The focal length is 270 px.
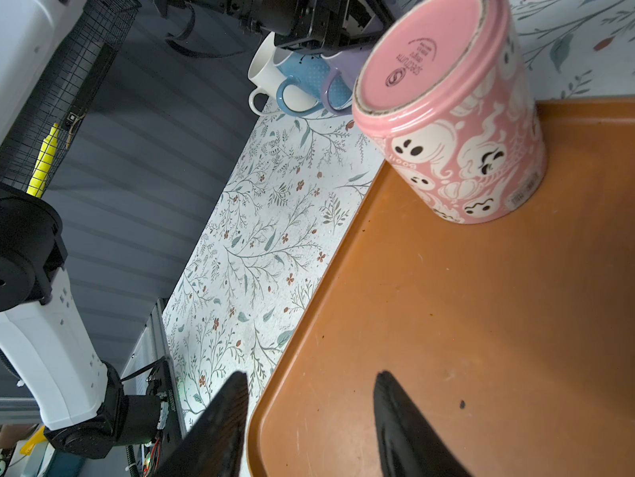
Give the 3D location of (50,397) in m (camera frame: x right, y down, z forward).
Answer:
(-0.307, 0.171, 0.303)

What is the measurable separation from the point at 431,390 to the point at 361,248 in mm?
128

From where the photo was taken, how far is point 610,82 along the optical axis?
0.180 m

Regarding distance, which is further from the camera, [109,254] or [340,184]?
[109,254]

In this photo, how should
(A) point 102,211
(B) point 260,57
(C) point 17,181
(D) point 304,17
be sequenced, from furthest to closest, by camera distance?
1. (A) point 102,211
2. (C) point 17,181
3. (B) point 260,57
4. (D) point 304,17

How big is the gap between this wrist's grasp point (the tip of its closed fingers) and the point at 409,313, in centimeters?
14.4

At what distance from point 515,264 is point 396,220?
0.099 metres

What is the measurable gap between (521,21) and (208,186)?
639 millimetres

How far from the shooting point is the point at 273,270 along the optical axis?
373 mm

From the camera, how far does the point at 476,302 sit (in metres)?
0.188

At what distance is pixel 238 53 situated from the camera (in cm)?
62.1

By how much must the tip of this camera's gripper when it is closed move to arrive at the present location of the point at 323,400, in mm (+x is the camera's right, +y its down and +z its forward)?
(8, 89, 150)

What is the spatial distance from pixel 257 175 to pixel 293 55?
0.236 metres

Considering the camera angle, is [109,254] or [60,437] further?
[109,254]

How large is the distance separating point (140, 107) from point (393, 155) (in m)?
0.607

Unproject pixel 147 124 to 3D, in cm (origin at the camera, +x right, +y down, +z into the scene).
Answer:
(-36.7, -23.1, 56.2)

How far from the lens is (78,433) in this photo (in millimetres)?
336

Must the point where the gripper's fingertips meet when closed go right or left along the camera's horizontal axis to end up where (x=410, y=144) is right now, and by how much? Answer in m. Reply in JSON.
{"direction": "right", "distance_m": 0.053}

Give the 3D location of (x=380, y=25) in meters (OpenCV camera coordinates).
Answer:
(0.060, -0.191, 0.253)

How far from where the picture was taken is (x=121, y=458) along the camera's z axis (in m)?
0.496

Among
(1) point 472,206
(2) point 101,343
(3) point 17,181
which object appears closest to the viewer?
(1) point 472,206

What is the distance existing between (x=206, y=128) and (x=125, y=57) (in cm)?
18.6

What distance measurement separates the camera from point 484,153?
14.8 cm

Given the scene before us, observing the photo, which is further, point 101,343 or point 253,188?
point 101,343

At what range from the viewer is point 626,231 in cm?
15.0

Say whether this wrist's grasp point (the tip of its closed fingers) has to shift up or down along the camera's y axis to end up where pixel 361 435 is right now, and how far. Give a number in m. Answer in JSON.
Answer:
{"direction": "down", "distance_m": 0.095}

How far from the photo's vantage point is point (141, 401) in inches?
16.32
